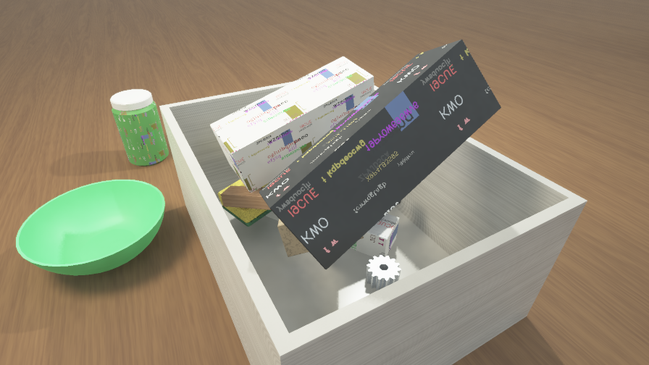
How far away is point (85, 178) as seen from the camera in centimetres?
65.2

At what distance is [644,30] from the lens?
1.610m

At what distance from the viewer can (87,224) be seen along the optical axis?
533mm

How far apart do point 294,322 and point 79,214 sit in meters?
0.357

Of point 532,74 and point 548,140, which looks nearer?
point 548,140

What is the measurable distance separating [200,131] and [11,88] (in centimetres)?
83.2

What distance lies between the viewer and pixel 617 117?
87.7 cm

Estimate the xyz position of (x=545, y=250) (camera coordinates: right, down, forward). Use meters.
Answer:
(0.206, 0.064, 0.345)

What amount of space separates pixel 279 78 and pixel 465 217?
77.4 cm

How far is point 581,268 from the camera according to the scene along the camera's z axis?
0.490m

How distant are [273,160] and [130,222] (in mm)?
259

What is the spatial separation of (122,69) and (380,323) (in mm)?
1181

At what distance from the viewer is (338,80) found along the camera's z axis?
0.471 meters

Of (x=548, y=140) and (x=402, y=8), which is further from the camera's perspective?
(x=402, y=8)

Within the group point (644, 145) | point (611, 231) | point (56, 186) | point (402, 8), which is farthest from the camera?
point (402, 8)

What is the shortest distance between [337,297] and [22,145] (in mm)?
727

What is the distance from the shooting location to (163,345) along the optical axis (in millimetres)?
396

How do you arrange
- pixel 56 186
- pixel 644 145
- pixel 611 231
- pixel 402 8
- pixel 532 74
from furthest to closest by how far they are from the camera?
pixel 402 8
pixel 532 74
pixel 644 145
pixel 56 186
pixel 611 231

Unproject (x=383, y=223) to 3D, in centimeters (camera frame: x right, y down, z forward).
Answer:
(7.9, 5.5, 49.6)

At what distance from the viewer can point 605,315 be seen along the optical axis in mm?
431

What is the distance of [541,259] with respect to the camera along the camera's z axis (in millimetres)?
352

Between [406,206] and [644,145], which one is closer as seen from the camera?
[406,206]

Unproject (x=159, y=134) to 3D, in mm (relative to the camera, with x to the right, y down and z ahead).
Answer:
(-300, -88, 673)
